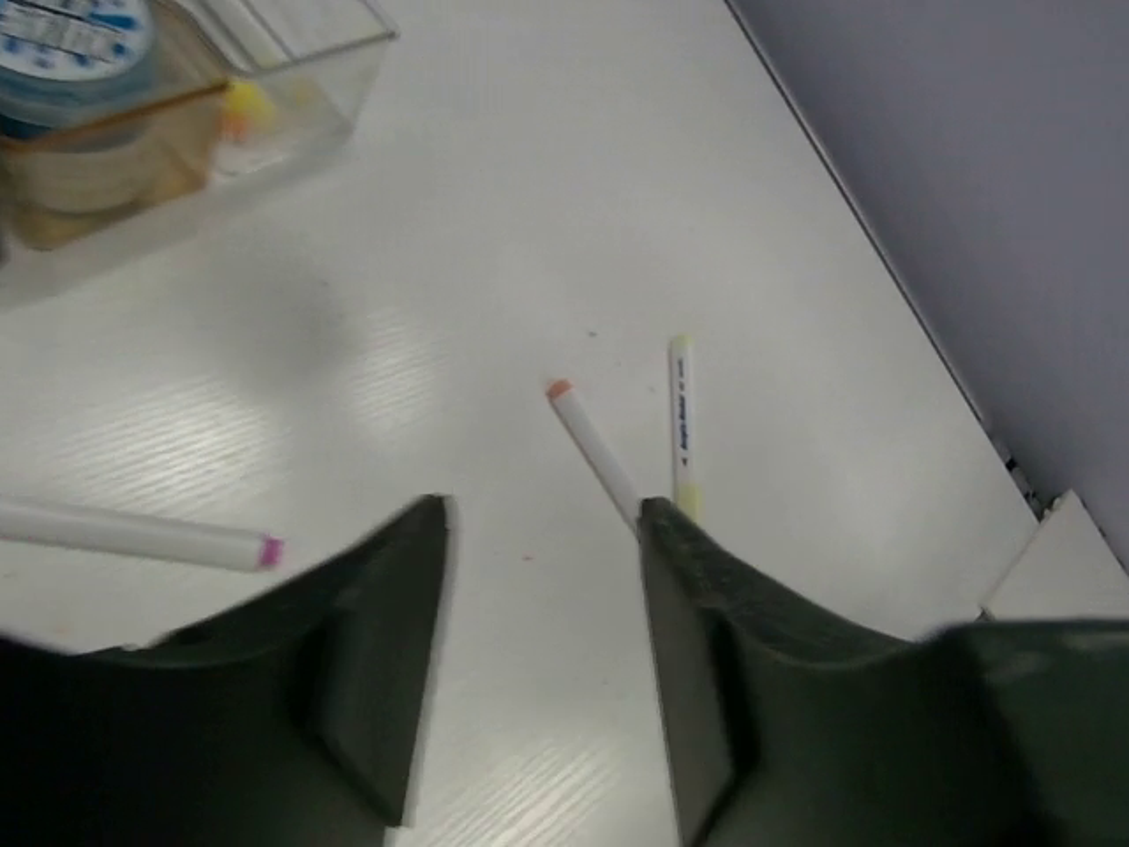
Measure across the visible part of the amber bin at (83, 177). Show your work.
Real size ≈ 9.9 cm
Opposite edges: (19, 237), (221, 56)
Size in pixels = √((221 − 19)² + (237 − 56)²) = 271 px
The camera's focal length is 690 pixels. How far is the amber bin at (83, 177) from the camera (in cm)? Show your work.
Distance from the camera = focal length × real size ÷ size in pixels = 690 × 9.9 ÷ 271 = 25.2 cm
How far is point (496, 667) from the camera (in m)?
0.293
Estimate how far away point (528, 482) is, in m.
0.330
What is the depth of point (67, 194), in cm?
24.3
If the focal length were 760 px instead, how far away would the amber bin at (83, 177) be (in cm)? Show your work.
Distance from the camera = focal length × real size ÷ size in pixels = 760 × 9.9 ÷ 271 = 27.8 cm
